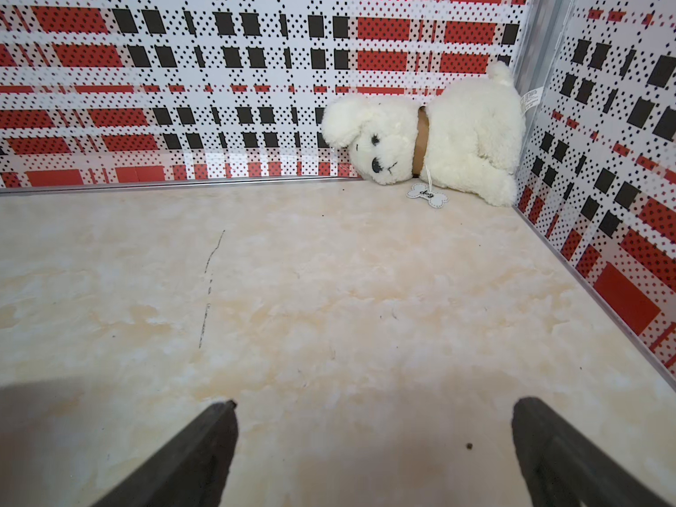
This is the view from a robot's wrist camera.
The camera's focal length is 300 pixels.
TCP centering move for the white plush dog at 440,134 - 3.5 inches to the right; 1.8 inches up.
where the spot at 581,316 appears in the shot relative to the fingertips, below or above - Above.
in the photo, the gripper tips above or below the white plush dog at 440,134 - Below.
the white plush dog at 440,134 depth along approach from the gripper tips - 13.8 inches.
